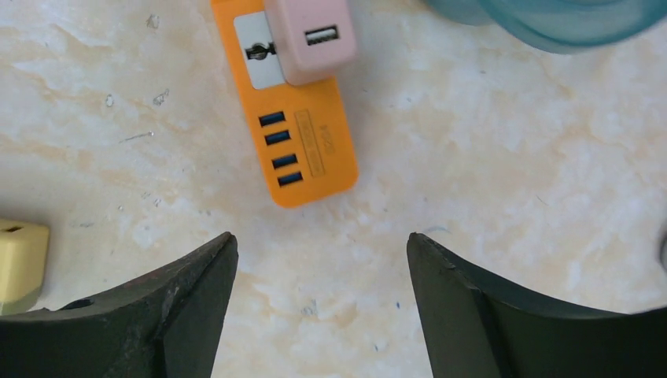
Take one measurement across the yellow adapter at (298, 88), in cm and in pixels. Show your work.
Real size ≈ 4.7 cm
Opposite edges: (243, 106), (334, 78)
Size in the image = √((334 - 243)² + (106 - 78)²) = 95 px
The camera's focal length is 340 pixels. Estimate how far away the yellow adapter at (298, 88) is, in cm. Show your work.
Depth = focal length × real size / size in the image = 340 × 4.7 / 95 = 16.8 cm
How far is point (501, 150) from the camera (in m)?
0.234
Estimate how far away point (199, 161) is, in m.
0.192
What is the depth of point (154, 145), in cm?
18.5
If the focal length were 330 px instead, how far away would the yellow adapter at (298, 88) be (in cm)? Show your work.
Depth = focal length × real size / size in the image = 330 × 4.7 / 95 = 16.3 cm
